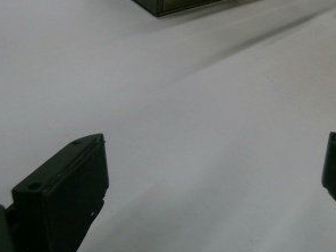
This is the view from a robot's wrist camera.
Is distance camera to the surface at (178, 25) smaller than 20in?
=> Yes
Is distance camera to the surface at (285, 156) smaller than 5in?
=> No
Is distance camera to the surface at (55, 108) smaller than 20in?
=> Yes
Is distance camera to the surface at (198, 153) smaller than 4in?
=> No
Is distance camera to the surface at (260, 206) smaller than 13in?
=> Yes
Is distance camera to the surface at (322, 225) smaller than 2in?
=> No
